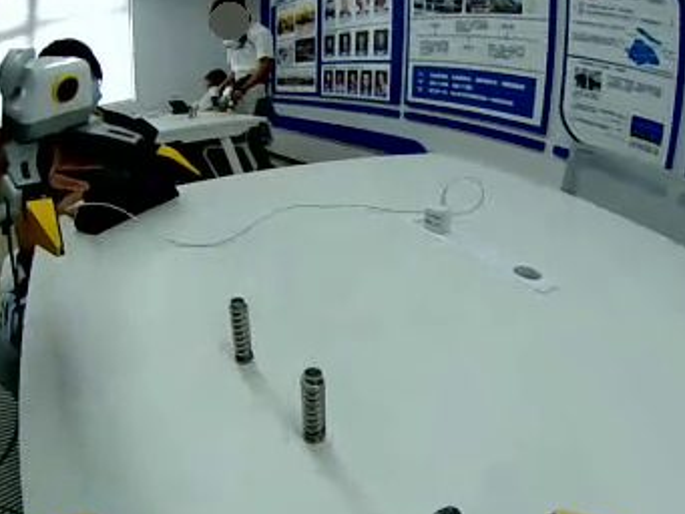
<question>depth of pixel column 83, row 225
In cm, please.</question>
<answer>64.2 cm</answer>
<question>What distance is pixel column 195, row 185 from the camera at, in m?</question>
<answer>0.900 m</answer>
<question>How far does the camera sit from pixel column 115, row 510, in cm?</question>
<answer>20.1 cm</answer>
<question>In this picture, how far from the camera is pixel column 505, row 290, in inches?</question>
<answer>19.2 in</answer>
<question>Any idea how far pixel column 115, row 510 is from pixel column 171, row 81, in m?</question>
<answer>4.885 m</answer>
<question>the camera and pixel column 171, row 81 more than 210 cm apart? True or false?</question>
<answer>true</answer>
